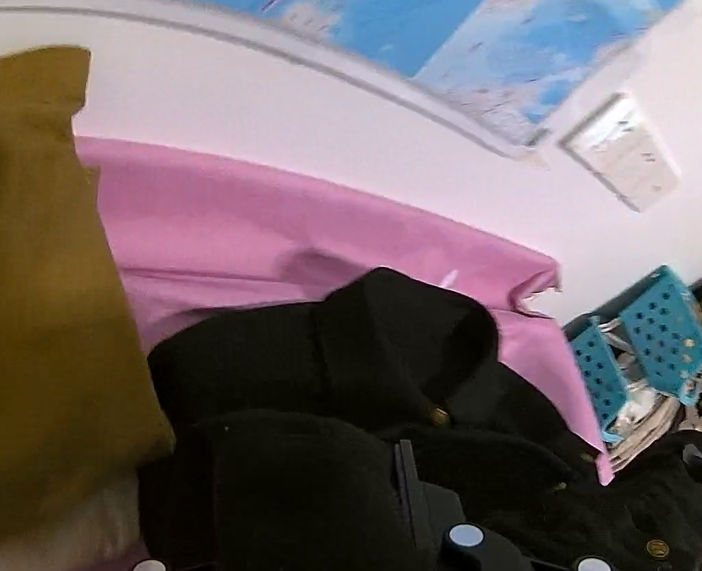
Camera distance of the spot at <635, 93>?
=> about 286 millimeters
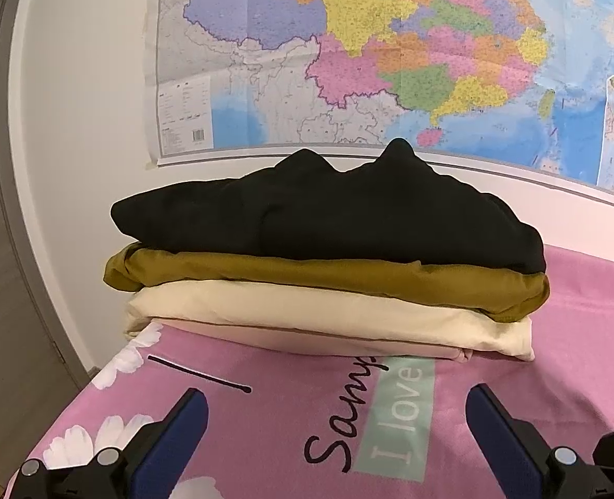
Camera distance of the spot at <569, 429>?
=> about 151 millimeters
